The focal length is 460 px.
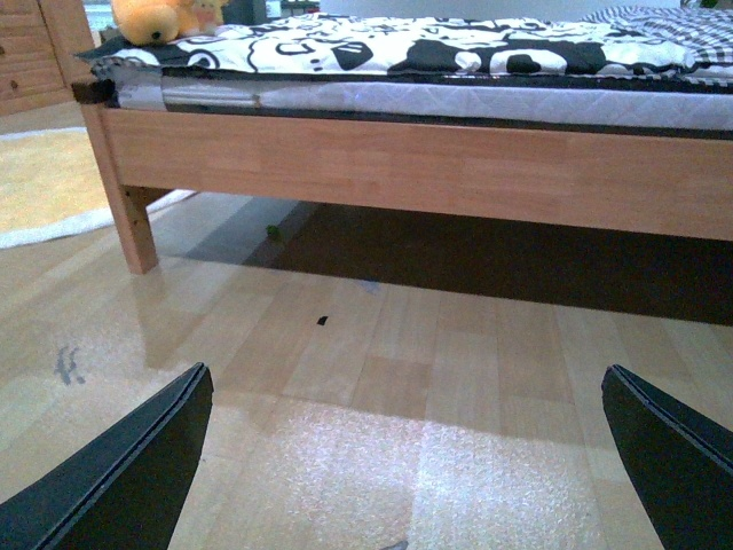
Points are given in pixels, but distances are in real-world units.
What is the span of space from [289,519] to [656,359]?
0.75m

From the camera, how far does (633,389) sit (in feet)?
0.30

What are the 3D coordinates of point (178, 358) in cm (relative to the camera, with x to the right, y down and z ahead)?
(-37.5, 15.5, 90.4)

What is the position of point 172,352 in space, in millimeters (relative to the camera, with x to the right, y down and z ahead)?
(-394, 146, 920)

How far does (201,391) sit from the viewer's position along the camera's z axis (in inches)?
3.70

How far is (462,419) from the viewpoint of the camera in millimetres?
779

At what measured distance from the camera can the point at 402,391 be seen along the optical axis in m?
0.84

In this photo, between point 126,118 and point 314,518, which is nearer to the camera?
point 314,518

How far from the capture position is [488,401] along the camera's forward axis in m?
0.81

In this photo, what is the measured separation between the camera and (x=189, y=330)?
97.6 cm

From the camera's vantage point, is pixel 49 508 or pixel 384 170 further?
pixel 384 170

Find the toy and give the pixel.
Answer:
(158, 20)

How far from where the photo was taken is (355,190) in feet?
3.06

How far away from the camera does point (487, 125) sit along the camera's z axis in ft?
2.76

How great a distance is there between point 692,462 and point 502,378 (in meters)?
0.82

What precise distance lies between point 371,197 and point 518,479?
22.55 inches

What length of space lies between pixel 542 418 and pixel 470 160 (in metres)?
0.48
